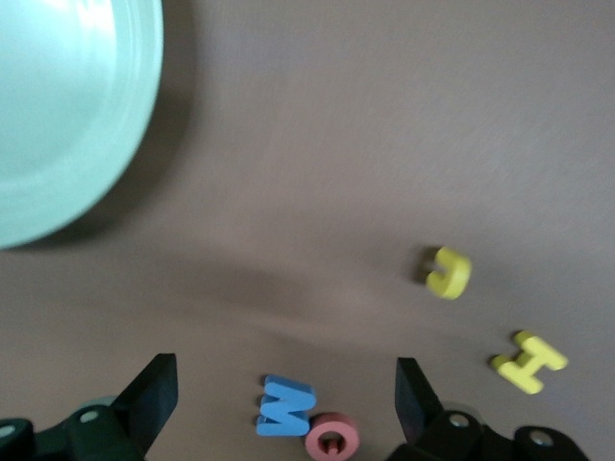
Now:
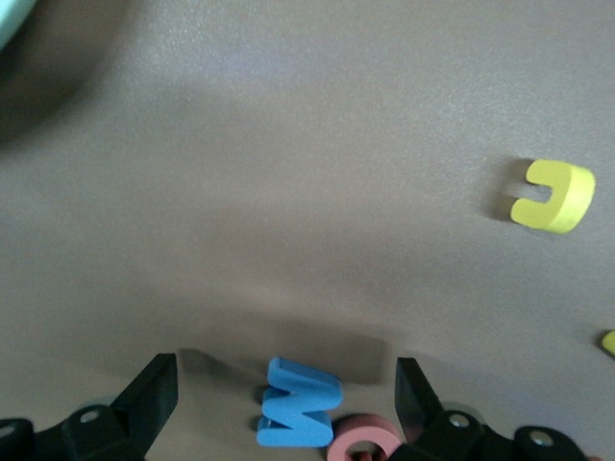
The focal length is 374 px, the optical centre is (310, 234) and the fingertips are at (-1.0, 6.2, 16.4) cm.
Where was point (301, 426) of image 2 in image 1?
[287, 422]
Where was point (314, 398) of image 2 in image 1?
[296, 402]
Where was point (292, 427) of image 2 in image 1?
[281, 422]
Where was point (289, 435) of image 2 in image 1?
[279, 428]
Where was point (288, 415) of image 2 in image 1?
[278, 414]
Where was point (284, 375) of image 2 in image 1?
[276, 386]
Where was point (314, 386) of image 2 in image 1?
[297, 394]
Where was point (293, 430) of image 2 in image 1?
[282, 424]
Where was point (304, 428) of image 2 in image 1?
[289, 423]
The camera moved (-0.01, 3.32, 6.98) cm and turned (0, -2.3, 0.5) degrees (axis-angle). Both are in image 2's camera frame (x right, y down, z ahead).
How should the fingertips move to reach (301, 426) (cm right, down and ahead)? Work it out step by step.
In image 1: (287, 422)
Lens distortion: small
With the camera's turn undone = (287, 422) rotated by (0, 2.3, -0.5) degrees = (304, 422)
Disparity in y = 422 - 426 = -4 px, too small to triangulate
Depth ≈ 15.4 cm
Right of the camera = (x - centre x) * depth / focal length = (301 - 310) * 15.4 / 374 = -0.4 cm
Down from the camera = (y - centre y) * depth / focal length = (426 - 234) * 15.4 / 374 = 7.9 cm
From the fingertips = (right, down, depth) - fingertips = (-0.4, 7.9, 15.4) - (-1.0, 6.2, 16.4) = (0.6, 1.7, -1.0) cm
Would closing now pinch that exact spot? maybe
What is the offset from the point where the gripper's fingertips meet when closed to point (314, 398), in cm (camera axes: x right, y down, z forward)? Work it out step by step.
In image 1: (296, 402)
Lens distortion: small
With the camera's turn undone = (296, 402) rotated by (0, 2.3, -0.5) degrees = (312, 402)
Disparity in y = 402 - 398 = 4 px, too small to triangulate
Depth ≈ 15.0 cm
Right of the camera = (x - centre x) * depth / focal length = (314 - 310) * 15.0 / 374 = 0.2 cm
Down from the camera = (y - centre y) * depth / focal length = (398 - 234) * 15.0 / 374 = 6.6 cm
From the fingertips = (right, down, depth) - fingertips = (0.2, 6.6, 15.0) - (-1.0, 6.2, 16.4) = (1.2, 0.4, -1.4) cm
Would closing now pinch that exact spot? yes
